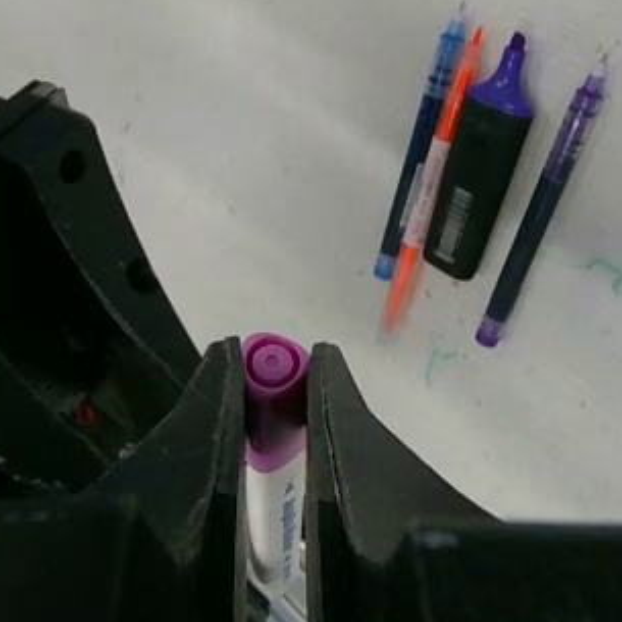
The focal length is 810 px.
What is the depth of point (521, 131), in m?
0.289
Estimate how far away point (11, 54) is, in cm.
54.8
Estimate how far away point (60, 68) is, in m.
0.510
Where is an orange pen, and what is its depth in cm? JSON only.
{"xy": [421, 215], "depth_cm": 33.1}
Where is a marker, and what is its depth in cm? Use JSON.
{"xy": [453, 39], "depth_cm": 30.9}
